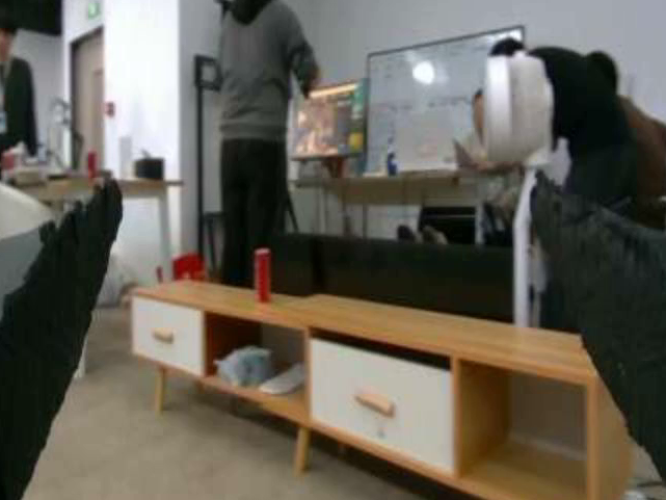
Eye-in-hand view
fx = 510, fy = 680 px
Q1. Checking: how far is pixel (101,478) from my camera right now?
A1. 148.9 cm.

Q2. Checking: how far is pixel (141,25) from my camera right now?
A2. 389.8 cm.

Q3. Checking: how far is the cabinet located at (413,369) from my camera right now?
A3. 127.1 cm.

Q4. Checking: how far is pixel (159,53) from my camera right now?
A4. 375.2 cm.

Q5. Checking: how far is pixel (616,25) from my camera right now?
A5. 360.4 cm.

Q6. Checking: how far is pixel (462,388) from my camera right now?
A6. 121.2 cm.

